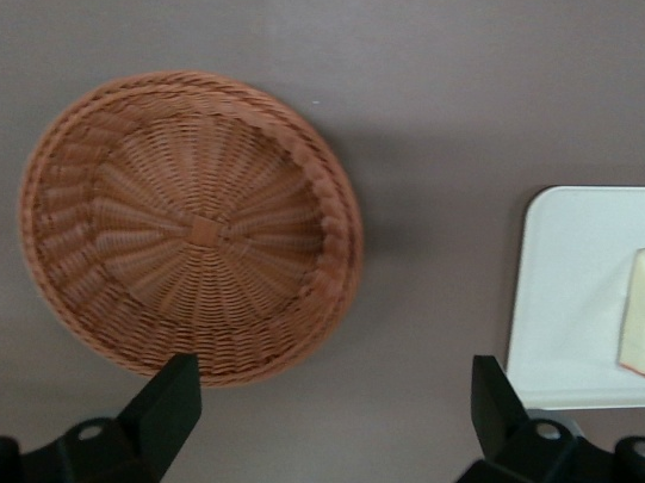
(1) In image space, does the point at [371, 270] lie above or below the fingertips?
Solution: The point at [371, 270] appears above the fingertips in the photo.
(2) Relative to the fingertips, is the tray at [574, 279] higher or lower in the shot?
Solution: The tray at [574, 279] is higher in the shot.
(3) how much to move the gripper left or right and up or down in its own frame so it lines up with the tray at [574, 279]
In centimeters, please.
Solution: The sideways and vertical offset from the gripper's axis to the tray at [574, 279] is 22.8 cm right and 7.3 cm down.
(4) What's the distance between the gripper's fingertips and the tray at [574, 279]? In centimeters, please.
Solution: The fingertips are 39.9 cm from the tray at [574, 279].
